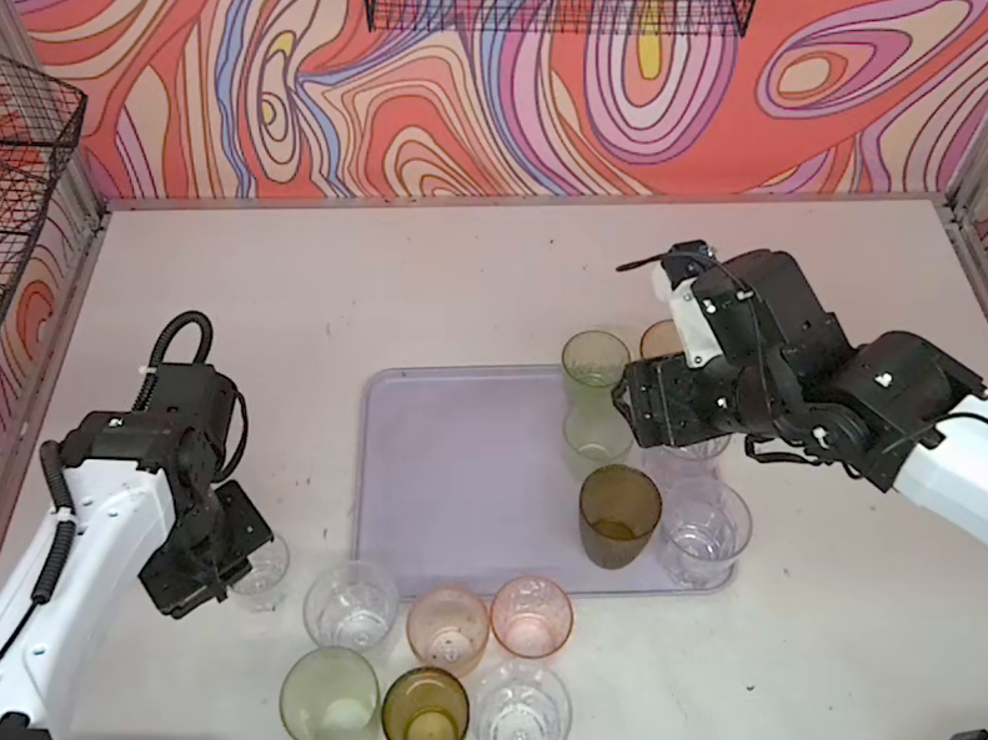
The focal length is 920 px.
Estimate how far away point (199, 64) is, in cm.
110.3
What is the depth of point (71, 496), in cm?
53.3
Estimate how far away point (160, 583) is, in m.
0.717
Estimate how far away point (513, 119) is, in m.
1.177
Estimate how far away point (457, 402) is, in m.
1.023
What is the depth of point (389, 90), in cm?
113.4
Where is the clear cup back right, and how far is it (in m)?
(678, 463), 0.967 m
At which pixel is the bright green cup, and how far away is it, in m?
(597, 358), 0.979 m
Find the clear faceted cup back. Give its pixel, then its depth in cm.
(708, 533), 92.2 cm
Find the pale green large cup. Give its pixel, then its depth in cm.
(327, 701), 83.2 cm
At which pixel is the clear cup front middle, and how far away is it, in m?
(525, 711), 0.824 m
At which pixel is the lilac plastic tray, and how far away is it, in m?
(464, 476), 0.963 m
